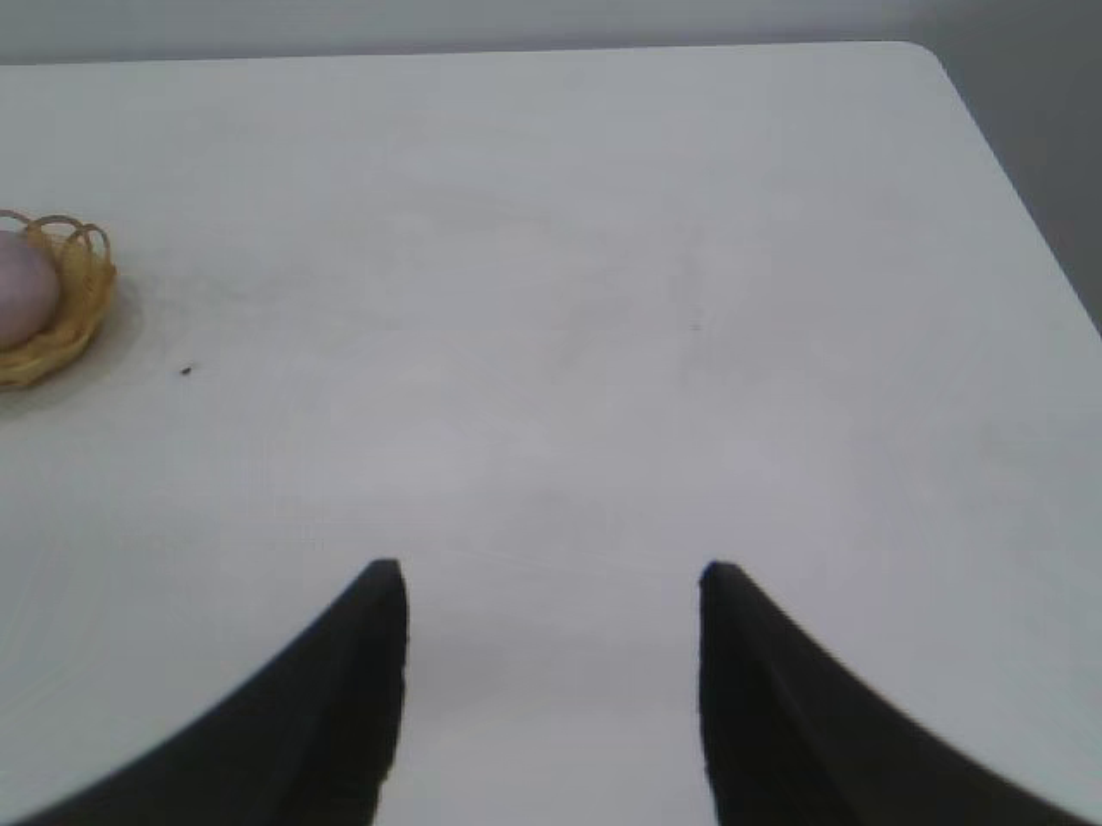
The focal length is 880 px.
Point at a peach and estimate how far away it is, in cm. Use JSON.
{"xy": [21, 289], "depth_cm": 29.5}
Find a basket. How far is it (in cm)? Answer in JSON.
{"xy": [69, 310], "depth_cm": 31.4}
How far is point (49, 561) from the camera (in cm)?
26.4
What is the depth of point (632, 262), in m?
0.342
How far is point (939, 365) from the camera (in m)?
0.302
